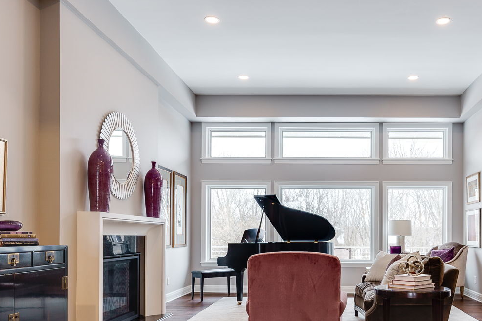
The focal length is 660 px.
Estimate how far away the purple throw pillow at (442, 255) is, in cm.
975.8
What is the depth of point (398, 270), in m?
5.84
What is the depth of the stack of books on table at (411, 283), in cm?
506.2
